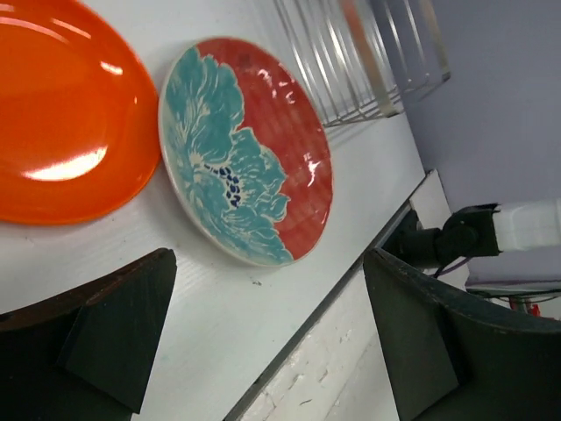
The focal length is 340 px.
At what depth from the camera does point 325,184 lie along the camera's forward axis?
39.1 centimetres

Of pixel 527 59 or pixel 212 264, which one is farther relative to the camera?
pixel 527 59

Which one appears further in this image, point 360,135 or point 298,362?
point 360,135

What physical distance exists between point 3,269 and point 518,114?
780mm

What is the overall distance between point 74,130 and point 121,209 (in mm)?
58

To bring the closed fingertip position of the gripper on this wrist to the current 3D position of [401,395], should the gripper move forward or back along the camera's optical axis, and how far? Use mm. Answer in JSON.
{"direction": "back", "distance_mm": 42}

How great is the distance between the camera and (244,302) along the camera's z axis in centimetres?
30.5

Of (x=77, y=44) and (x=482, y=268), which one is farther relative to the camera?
(x=482, y=268)

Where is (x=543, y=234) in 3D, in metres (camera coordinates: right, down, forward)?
(0.312, 0.023, 0.407)

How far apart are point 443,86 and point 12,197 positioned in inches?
28.89

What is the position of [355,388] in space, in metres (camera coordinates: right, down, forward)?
(0.088, 0.208, 0.412)

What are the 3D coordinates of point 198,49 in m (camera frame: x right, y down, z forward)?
(-0.069, -0.136, 0.280)

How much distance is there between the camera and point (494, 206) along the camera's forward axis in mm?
460

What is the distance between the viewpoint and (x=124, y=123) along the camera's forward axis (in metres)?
0.241

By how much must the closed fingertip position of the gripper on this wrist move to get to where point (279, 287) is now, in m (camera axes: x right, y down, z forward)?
(0.002, 0.055, 0.192)

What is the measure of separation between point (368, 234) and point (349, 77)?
23.7 centimetres

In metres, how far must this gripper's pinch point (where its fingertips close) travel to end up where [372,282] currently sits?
0.045

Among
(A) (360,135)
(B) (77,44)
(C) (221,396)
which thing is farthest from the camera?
(A) (360,135)

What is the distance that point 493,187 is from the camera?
2.337 ft

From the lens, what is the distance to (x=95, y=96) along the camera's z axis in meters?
0.230

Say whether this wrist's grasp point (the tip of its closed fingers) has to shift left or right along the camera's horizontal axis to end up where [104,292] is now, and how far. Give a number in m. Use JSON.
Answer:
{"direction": "left", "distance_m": 0.044}

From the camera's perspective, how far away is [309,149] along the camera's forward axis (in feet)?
1.273

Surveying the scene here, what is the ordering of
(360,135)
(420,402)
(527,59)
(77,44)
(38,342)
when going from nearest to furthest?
(38,342) → (420,402) → (77,44) → (360,135) → (527,59)

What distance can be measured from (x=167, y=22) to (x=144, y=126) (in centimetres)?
11.1

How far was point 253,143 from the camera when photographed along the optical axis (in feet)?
1.092

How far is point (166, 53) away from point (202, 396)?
27.8 cm

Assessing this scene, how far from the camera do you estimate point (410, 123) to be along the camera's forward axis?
2.462 ft
